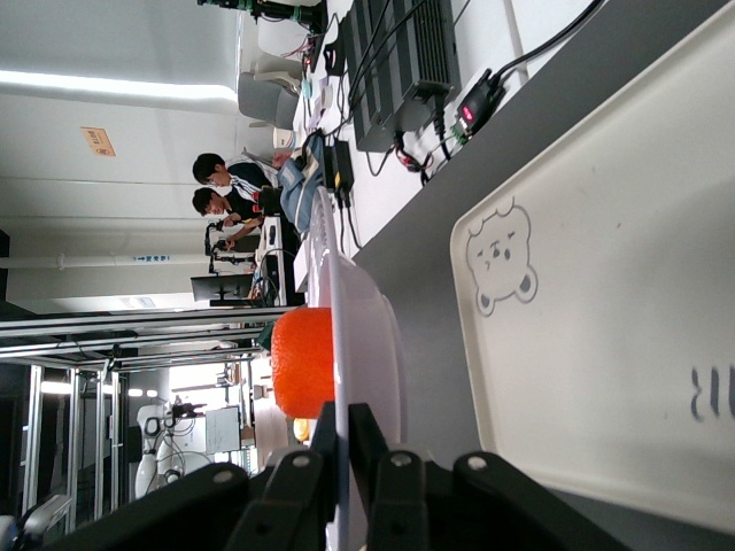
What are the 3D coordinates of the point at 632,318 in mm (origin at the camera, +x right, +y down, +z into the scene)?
(176, 28, 298)

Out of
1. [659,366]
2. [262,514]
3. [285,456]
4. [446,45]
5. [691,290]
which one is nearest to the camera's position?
[262,514]

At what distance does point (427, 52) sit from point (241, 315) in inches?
43.81

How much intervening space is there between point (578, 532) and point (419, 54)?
518 millimetres

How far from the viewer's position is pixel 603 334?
1.052 feet

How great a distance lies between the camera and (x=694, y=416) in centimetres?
26.0

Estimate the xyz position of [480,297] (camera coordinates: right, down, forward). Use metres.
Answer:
(0.115, 0.022, 0.471)

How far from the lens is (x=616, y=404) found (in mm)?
311

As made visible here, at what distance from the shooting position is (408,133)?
64.2cm

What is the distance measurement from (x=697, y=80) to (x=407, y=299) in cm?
45.5

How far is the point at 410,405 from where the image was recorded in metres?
0.660

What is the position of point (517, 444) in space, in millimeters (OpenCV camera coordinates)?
(136, 157, 414)

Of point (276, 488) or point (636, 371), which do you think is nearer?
point (276, 488)

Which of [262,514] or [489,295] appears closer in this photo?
[262,514]

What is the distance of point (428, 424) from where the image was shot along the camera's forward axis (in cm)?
60.6

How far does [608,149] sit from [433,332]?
1.076 ft

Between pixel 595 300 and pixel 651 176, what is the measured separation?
3.71 inches

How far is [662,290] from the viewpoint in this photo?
0.910ft

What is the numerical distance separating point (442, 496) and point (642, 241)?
10.02 inches

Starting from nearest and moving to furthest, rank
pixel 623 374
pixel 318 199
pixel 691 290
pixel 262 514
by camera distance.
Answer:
1. pixel 262 514
2. pixel 318 199
3. pixel 691 290
4. pixel 623 374

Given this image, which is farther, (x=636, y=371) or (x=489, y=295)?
(x=489, y=295)

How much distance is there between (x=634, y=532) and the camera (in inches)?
11.92

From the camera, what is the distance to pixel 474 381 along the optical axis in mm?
468
